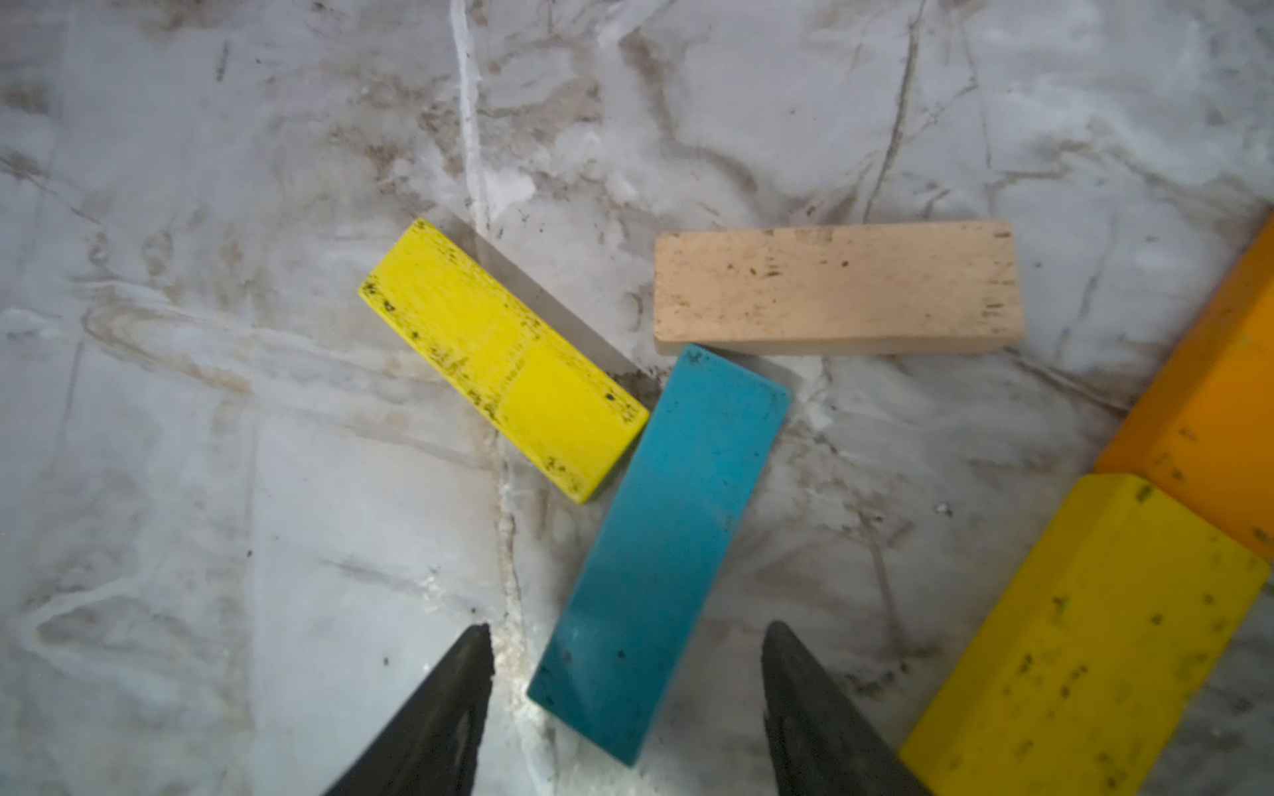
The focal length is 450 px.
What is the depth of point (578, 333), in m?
0.14
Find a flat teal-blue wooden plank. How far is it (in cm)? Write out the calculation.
Position in the image: (666, 525)
Edge pixels: (601, 528), (714, 578)
Size in pixels = √((714 − 601)² + (578 − 528)²) = 124 px
Physical size ≈ 2.9 cm
Distance = focal length × physical size / size in pixels = 450 × 2.9 / 124 = 10.5 cm
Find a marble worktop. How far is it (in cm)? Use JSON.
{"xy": [206, 481], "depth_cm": 14.2}
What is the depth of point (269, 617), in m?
0.13
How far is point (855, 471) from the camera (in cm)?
11.9
